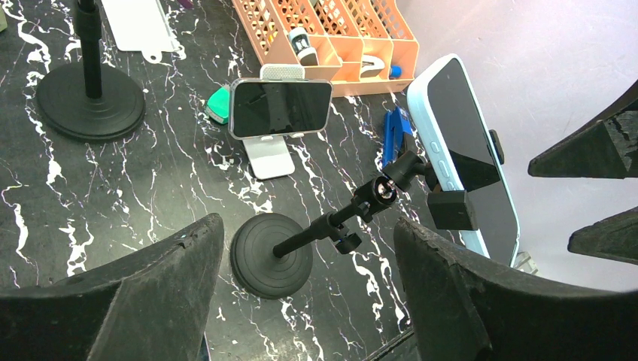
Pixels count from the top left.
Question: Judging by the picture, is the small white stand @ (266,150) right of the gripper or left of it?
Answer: Left.

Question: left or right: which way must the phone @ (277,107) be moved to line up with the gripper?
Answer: Right.

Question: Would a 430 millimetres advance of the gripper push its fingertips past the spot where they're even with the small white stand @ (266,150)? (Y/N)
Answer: Y.

